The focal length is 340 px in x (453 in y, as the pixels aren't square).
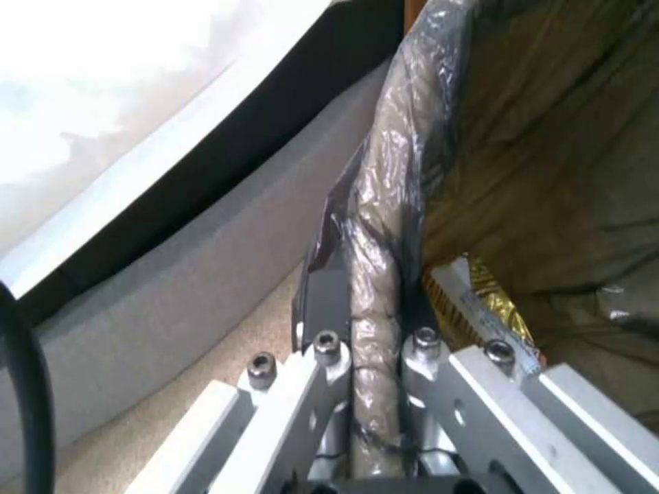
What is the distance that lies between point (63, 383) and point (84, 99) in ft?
0.974

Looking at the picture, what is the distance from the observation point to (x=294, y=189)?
583 mm

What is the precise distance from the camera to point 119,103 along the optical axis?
31.0 centimetres

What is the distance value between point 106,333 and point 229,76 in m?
0.291

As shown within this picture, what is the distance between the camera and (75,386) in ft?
1.459

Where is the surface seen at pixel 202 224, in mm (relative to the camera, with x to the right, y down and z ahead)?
(-176, -30, 474)

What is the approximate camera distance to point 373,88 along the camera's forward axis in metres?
0.676

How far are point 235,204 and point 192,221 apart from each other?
64 millimetres

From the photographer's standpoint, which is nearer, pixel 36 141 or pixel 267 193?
pixel 36 141

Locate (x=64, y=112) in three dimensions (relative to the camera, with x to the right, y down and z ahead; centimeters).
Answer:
(-22.1, -8.8, 28.3)

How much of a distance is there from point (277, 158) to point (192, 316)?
0.226 m

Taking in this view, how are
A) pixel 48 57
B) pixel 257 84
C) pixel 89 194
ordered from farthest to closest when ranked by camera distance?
pixel 257 84
pixel 89 194
pixel 48 57

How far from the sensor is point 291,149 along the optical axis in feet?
1.835

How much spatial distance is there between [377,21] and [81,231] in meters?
0.537

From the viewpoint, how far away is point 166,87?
335 mm

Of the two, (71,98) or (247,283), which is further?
(247,283)

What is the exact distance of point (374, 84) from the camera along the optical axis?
0.676 meters

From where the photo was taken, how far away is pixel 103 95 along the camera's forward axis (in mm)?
298

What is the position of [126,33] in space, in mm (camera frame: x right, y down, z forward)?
(-177, -144, 296)

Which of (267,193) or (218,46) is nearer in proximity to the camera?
(218,46)

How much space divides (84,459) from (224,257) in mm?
297

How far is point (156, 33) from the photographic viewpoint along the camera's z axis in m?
0.312

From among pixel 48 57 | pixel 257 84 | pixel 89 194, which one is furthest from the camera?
pixel 257 84
